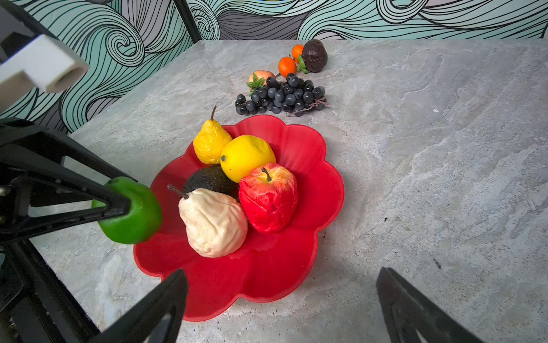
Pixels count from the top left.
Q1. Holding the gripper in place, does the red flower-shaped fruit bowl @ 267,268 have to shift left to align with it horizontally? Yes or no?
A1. No

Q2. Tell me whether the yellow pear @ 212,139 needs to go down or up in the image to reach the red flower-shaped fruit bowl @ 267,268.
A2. down

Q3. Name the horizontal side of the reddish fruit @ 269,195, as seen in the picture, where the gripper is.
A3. right

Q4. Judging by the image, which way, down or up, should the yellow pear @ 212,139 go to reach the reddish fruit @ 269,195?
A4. down

